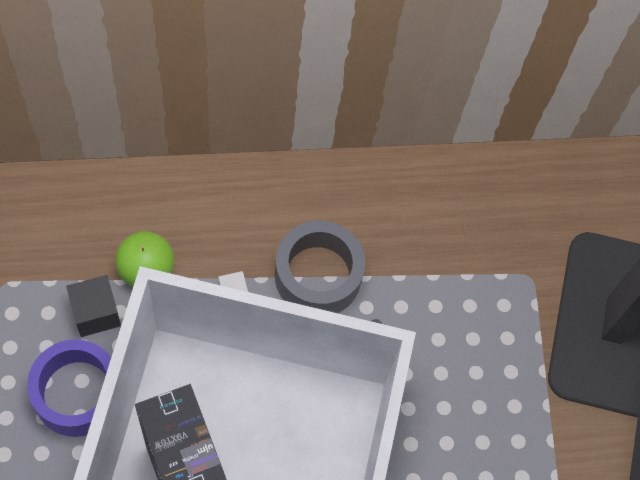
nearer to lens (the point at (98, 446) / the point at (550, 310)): The point at (98, 446)
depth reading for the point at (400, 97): 5.9 feet
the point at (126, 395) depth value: 4.4 feet
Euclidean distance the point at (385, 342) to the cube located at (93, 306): 1.1 feet
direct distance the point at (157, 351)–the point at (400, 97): 1.9 feet
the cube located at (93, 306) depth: 4.6 feet
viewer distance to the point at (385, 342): 4.3 feet
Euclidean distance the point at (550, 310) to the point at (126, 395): 1.7 feet
